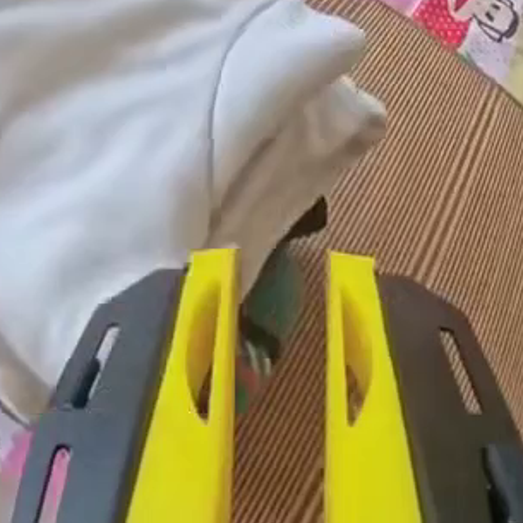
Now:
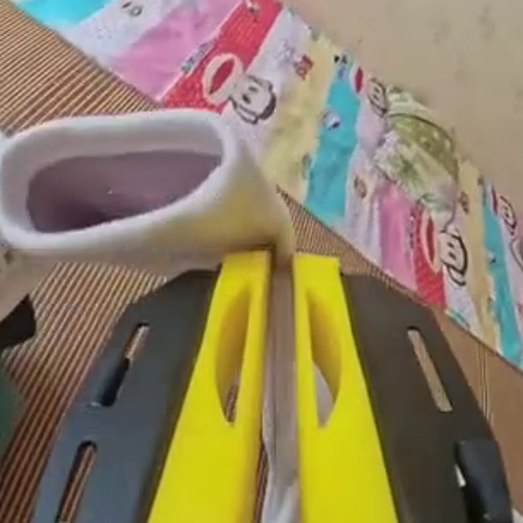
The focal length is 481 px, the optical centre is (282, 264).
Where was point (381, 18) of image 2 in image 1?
out of view
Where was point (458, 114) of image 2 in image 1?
out of view
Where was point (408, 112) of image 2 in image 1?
out of view
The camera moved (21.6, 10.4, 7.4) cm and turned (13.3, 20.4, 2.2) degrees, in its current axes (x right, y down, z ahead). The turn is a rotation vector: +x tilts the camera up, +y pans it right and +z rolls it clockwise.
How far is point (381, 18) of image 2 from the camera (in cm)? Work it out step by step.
Match in image 1: out of view, so can't triangulate
Depth by eye ≈ 167.4 cm
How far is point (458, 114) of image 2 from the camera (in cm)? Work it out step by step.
Match in image 1: out of view, so can't triangulate
Depth by eye ≈ 189.7 cm
